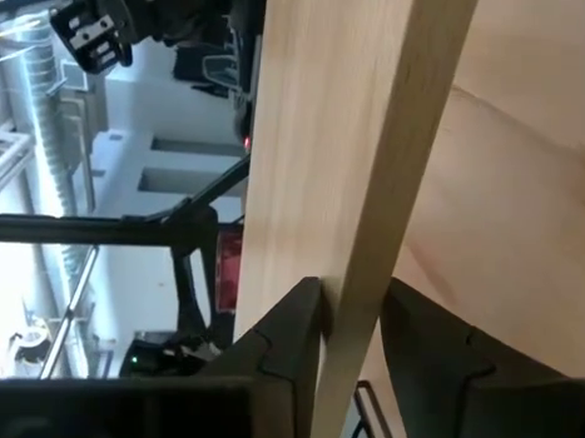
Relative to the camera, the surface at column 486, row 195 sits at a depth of 23.9 cm.
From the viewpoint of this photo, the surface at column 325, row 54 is 11.5 cm away.
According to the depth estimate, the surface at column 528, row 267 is 20.4 cm from the camera.
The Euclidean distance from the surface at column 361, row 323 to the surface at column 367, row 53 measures 5.9 cm.
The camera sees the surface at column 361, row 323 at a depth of 9.4 cm.
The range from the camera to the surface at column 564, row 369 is 17.9 cm.
